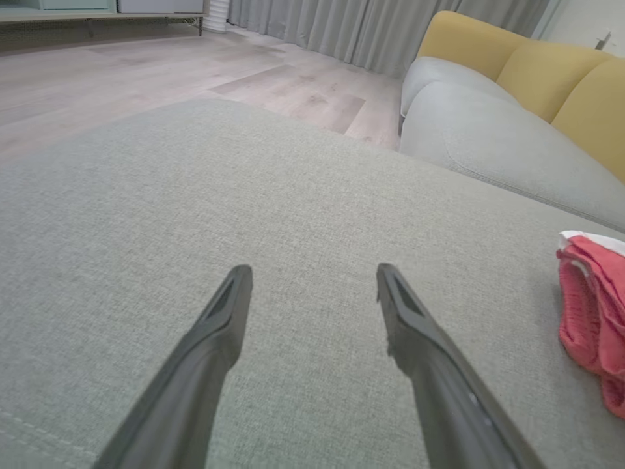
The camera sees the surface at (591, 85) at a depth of 1242 millimeters.
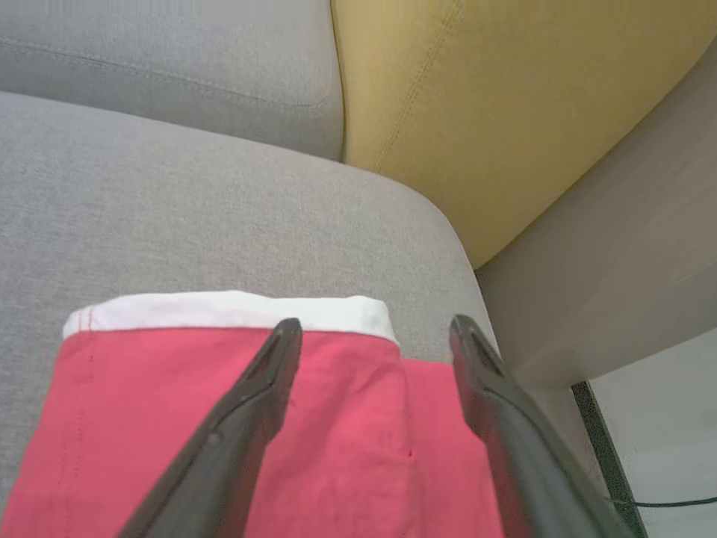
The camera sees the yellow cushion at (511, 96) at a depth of 385 millimeters.
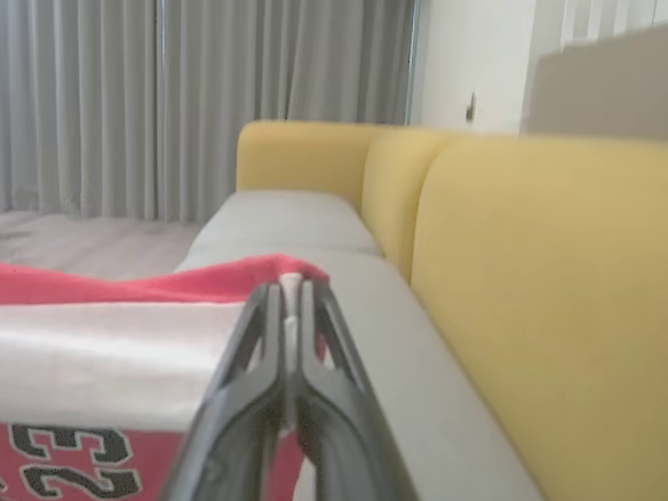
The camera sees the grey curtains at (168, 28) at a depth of 3397 millimeters.
